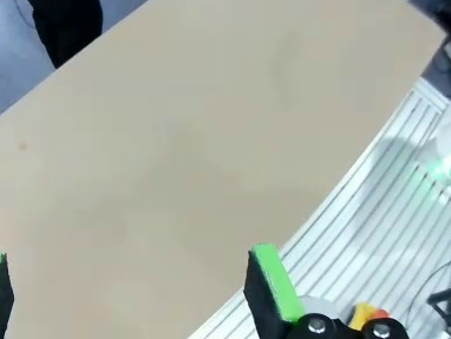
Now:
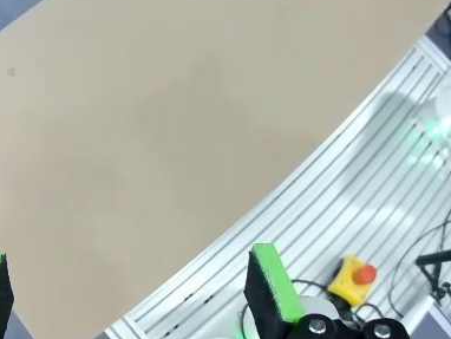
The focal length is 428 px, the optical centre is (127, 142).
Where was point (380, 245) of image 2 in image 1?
[392, 288]
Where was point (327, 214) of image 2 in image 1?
[337, 264]
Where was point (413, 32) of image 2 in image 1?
[408, 76]
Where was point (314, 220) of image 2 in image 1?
[325, 271]
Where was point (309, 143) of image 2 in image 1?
[314, 198]
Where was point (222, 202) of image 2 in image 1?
[233, 262]
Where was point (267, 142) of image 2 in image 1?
[273, 200]
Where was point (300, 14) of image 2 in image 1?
[297, 73]
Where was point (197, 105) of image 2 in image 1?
[204, 170]
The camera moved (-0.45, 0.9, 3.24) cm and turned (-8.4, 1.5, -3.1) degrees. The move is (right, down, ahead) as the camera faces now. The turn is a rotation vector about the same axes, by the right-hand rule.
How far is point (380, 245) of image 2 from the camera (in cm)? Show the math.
Same point in image 1: (392, 288)
Lens distortion: too large to triangulate
Depth by eye ≈ 78.4 cm
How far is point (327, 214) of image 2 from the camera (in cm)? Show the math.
Same point in image 1: (337, 264)
Lens distortion: too large to triangulate
Depth by eye ≈ 81.8 cm
